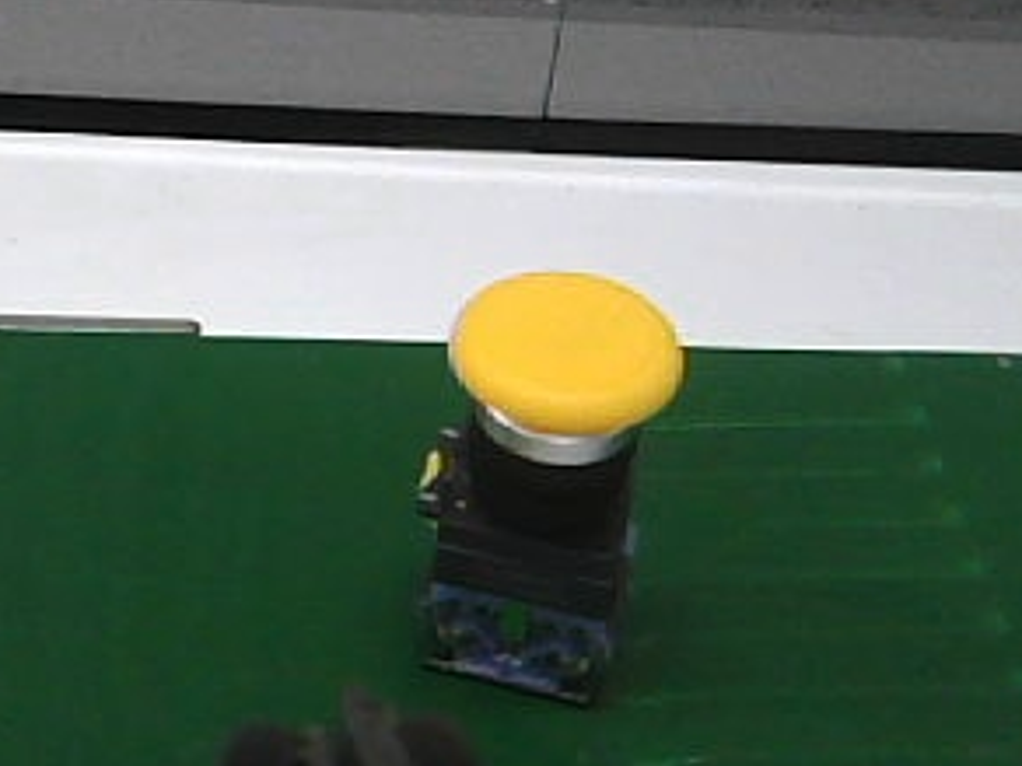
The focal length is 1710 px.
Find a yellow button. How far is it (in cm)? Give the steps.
Location: (561, 351)
Edges: (453, 355), (680, 355)
Size in the image = 680 - 453 = 227 px
True size: about 3.7 cm
Distance = focal length * true size / size in the image = 1710 * 3.7 / 227 = 27.9 cm
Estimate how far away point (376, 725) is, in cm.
11.6
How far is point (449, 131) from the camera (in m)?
0.583
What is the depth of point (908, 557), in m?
0.354
